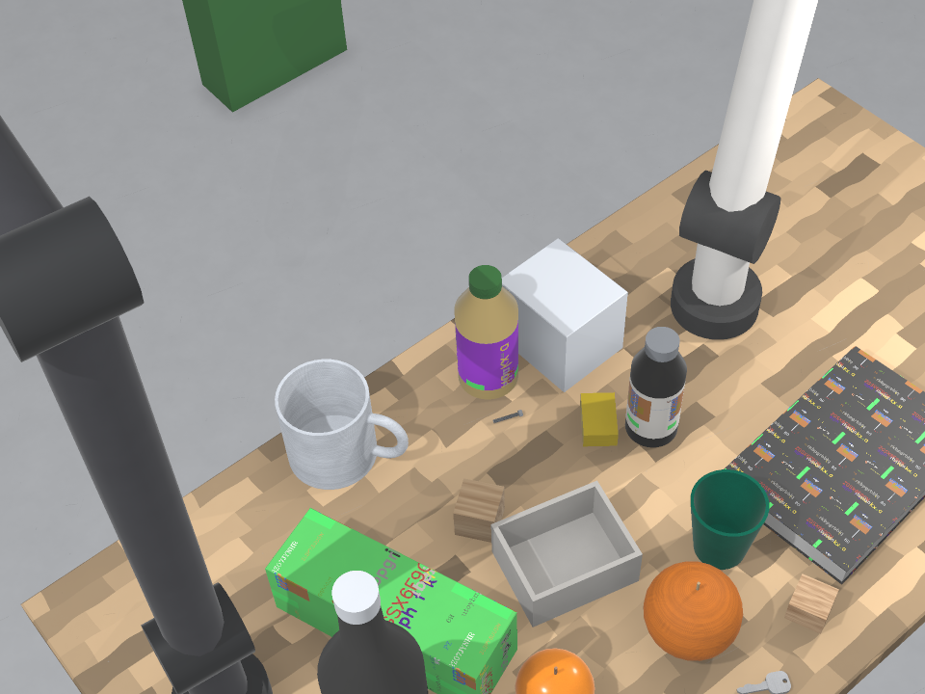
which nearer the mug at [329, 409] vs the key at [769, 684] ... The key
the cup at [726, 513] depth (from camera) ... 1.23 m
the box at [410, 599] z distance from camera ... 1.13 m
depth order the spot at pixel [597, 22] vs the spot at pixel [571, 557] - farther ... The spot at pixel [597, 22]
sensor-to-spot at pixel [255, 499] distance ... 1.28 m
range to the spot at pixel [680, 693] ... 1.14 m
